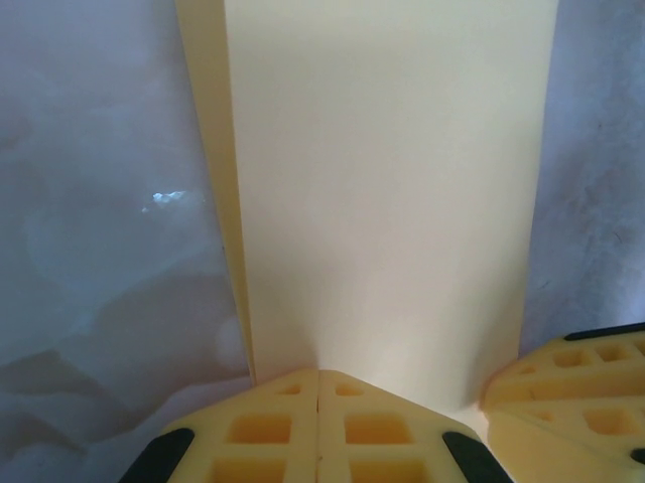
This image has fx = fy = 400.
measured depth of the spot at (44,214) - 61 mm.
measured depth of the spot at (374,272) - 96 mm.
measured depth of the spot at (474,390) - 129 mm.
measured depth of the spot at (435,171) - 102 mm.
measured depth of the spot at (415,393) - 113 mm.
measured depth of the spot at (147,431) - 75 mm.
